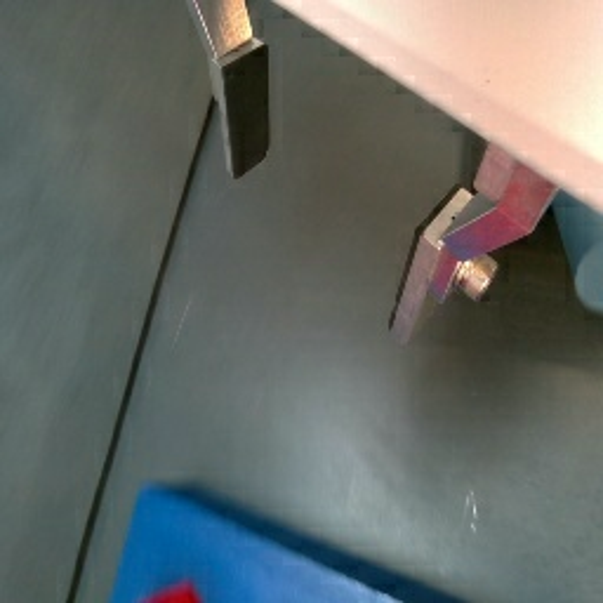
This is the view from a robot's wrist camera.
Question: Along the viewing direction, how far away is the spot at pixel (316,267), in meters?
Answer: approx. 0.255 meters

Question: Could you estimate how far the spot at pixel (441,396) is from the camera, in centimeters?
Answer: approx. 21.2 centimeters

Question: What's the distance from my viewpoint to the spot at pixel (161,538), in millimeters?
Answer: approx. 186 millimeters

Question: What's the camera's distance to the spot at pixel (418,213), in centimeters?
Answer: approx. 24.6 centimeters

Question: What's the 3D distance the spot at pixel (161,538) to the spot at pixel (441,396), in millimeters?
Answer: approx. 162 millimeters

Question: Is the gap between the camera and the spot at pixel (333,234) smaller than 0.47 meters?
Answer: yes

